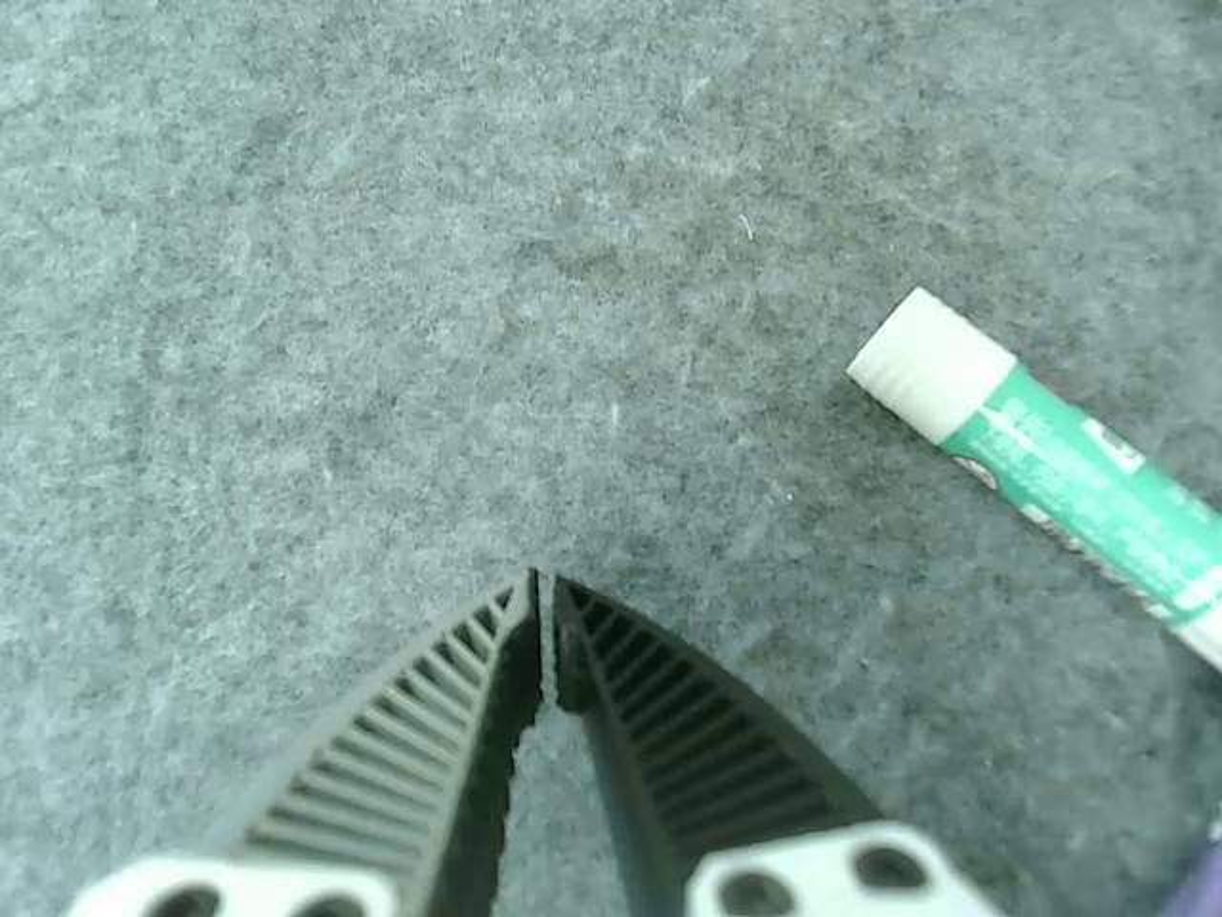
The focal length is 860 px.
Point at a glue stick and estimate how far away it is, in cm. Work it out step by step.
Location: (1053, 484)
Opposite edges: (1032, 521), (1105, 428)
Span in pixels = √((1105 − 1032)² + (521 − 428)²) = 118 px
Actual span ≈ 1.9 cm
Distance from the camera = focal length × actual span ÷ span in pixels = 860 × 1.9 ÷ 118 = 13.8 cm
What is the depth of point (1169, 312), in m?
0.167
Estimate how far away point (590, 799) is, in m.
0.144
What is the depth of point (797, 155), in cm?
17.6
